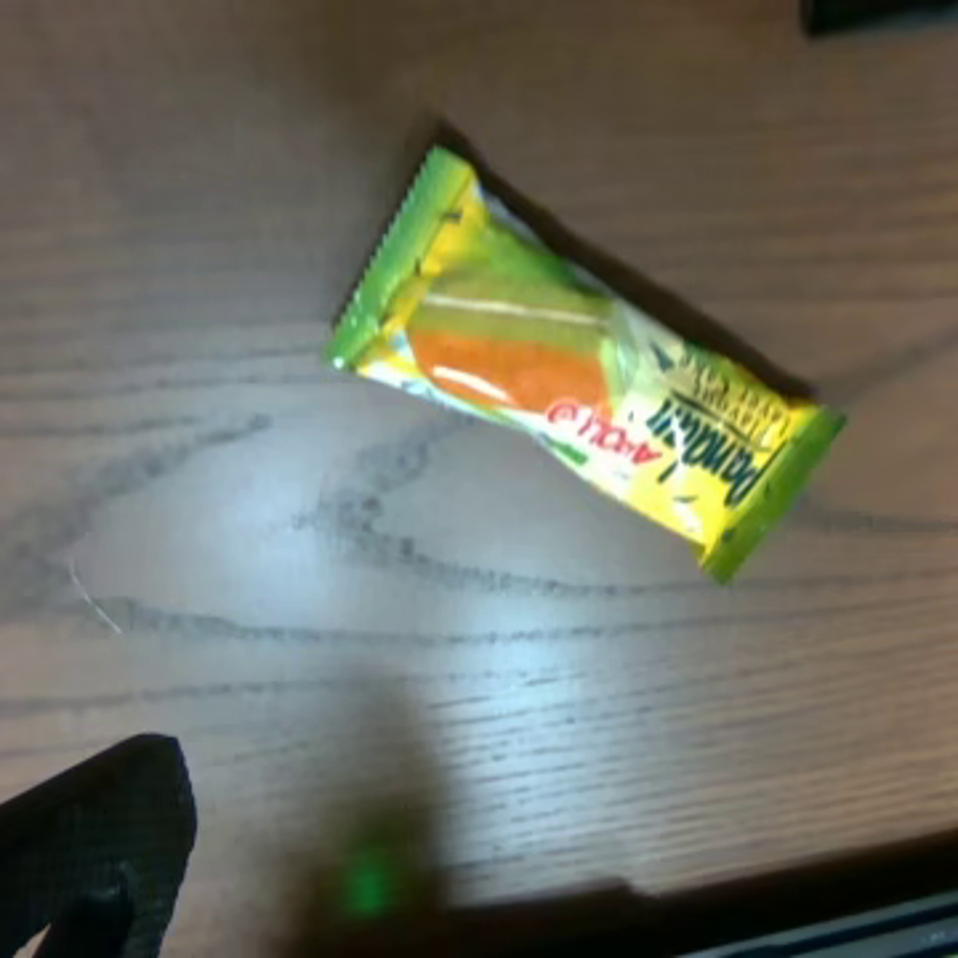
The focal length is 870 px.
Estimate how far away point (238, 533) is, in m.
0.23
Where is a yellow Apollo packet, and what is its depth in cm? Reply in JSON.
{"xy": [482, 323], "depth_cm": 20.6}
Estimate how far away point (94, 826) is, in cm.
7.8
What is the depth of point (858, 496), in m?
0.26
